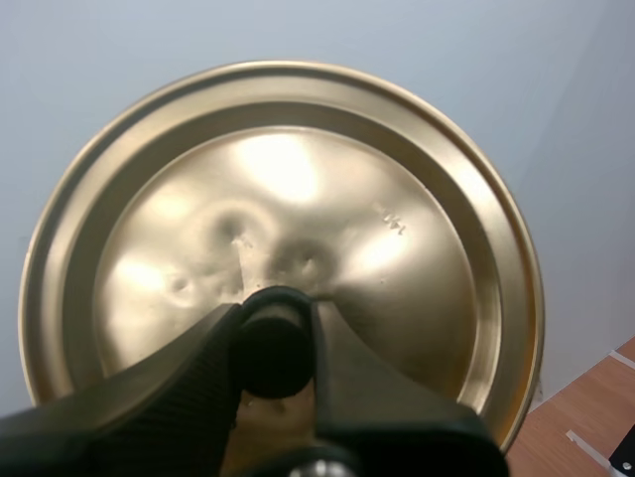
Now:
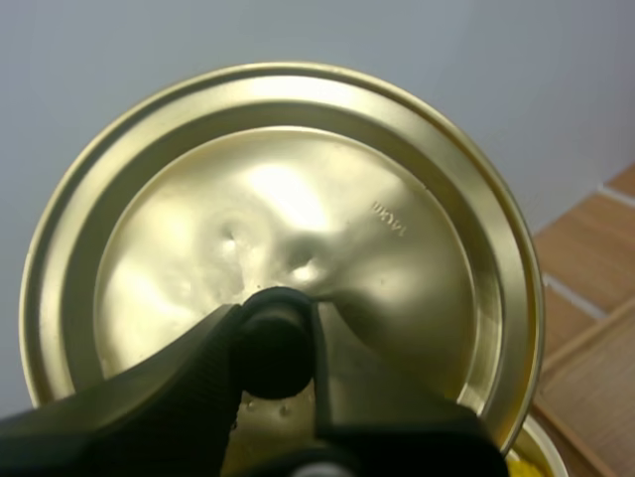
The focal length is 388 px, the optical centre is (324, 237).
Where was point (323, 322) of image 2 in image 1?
on the gripper
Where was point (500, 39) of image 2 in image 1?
hidden
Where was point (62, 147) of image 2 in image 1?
hidden
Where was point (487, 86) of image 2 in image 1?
hidden
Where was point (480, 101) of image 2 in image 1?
hidden
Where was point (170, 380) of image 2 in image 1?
on the gripper
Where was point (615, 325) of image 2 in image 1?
out of view
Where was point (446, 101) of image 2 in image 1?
hidden
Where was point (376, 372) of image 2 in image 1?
on the gripper
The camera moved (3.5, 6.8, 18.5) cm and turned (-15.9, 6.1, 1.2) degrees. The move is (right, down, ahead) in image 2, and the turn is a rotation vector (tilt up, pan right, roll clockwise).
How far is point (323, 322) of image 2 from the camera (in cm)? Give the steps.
In image 1: it moves with the camera, so can't triangulate
Estimated depth ~ 11.0 cm
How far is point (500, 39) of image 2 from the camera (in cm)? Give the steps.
In image 1: hidden, so can't triangulate
Estimated depth ~ 35.8 cm
